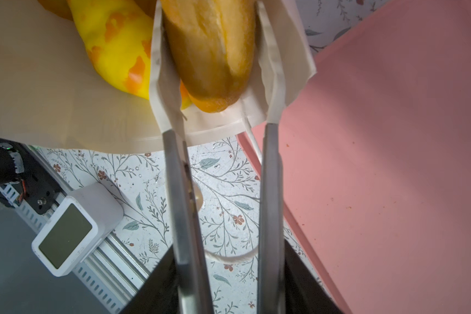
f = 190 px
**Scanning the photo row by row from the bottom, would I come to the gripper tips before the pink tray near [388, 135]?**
Yes.

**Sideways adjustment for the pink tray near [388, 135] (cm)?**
Right by 18.2 centimeters.

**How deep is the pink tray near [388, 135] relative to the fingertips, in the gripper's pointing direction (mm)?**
About 129 millimeters.

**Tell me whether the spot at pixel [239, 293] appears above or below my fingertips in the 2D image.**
Below.

